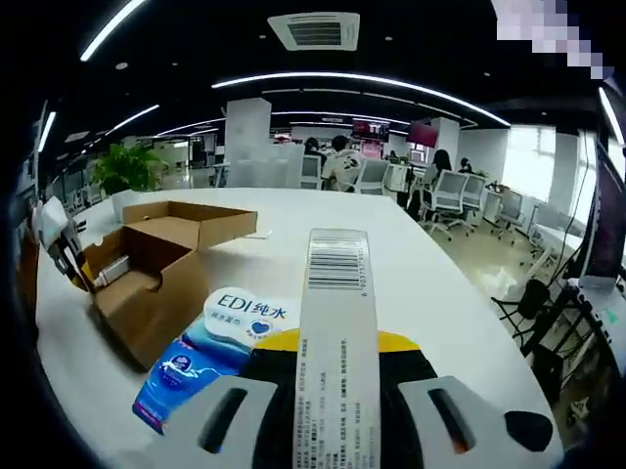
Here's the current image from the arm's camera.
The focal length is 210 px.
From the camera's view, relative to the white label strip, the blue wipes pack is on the left.
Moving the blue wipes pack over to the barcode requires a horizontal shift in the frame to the right.
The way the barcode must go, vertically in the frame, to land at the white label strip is down.
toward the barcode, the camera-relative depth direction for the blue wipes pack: closer
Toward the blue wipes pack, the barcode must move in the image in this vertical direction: down.
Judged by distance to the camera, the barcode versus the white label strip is farther.
